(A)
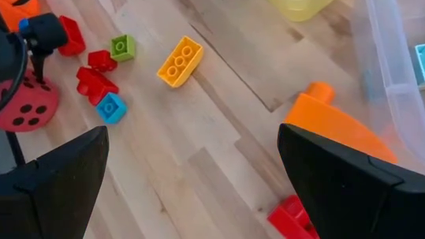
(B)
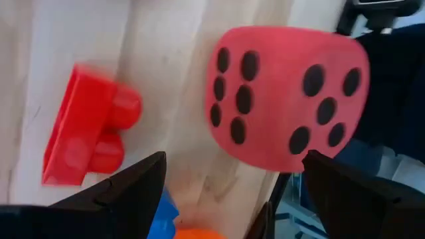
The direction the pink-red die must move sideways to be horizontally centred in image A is right.
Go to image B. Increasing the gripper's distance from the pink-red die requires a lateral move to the left.
